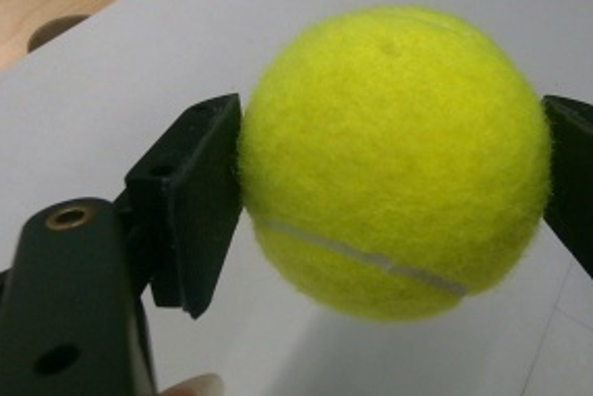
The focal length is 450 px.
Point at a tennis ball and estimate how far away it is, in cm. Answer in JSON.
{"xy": [392, 160], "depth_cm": 8.5}
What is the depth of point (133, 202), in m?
0.076
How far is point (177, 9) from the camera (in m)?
0.281
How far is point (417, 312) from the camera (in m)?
0.096
